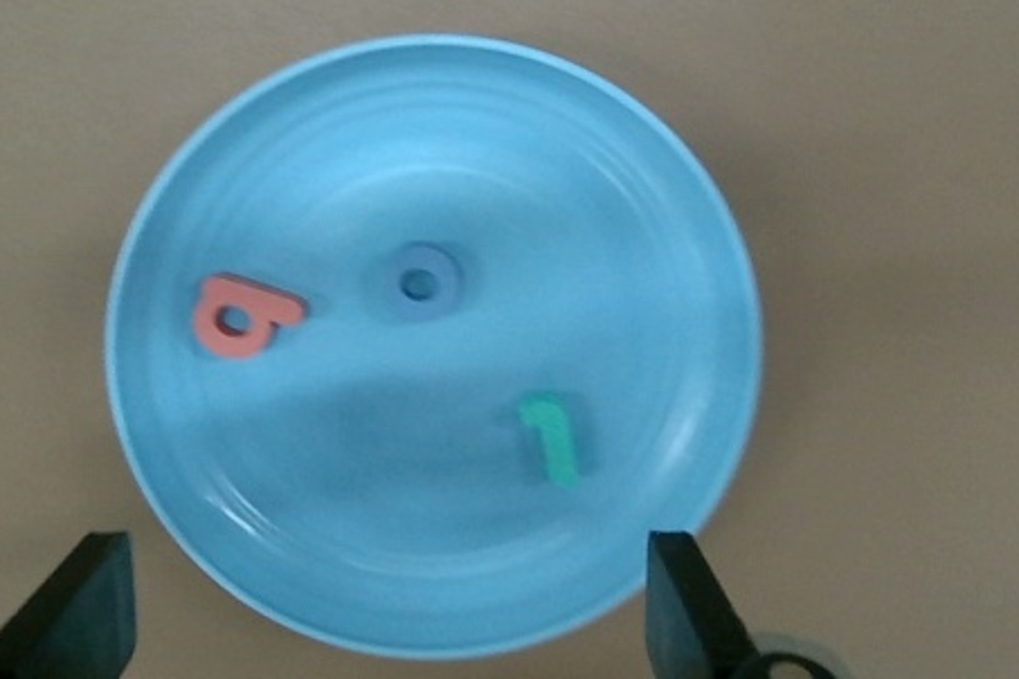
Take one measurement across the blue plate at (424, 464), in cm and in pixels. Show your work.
True span ≈ 19.5 cm
Edge pixels: (206, 571), (658, 119)
Apparent span = √((658 − 206)² + (571 − 119)²) = 639 px
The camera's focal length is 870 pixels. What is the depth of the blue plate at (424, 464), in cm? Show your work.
Distance from the camera = focal length × true span / apparent span = 870 × 19.5 / 639 = 26.5 cm
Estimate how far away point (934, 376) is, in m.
0.295
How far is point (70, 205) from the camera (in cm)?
27.7
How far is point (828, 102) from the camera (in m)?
0.279
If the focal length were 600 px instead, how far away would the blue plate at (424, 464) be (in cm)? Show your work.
Distance from the camera = focal length × true span / apparent span = 600 × 19.5 / 639 = 18.3 cm
